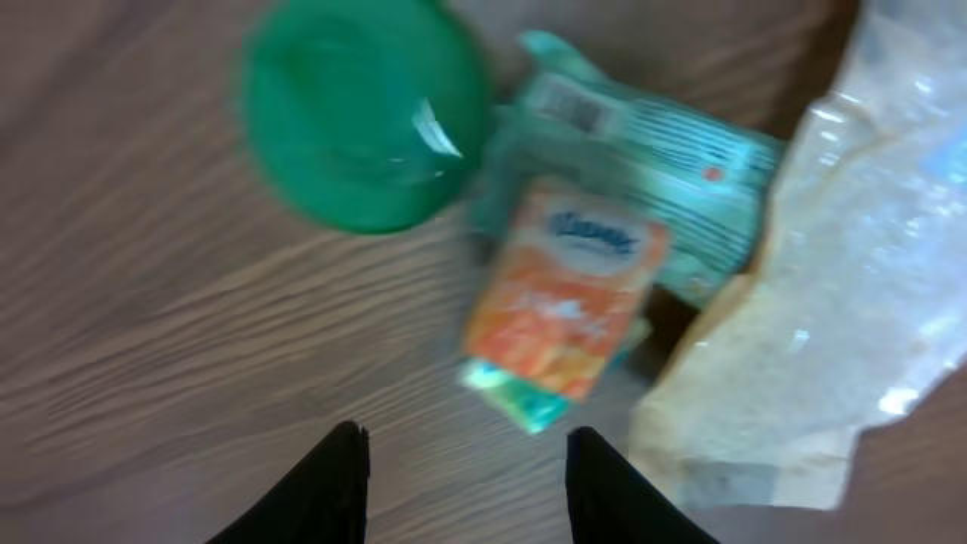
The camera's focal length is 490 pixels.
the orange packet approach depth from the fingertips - 0.08 metres
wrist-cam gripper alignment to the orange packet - right: 0.03 metres; up: 0.01 metres
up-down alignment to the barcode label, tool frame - up: 0.05 metres
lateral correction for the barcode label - right: 0.03 metres
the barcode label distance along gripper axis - 0.12 metres
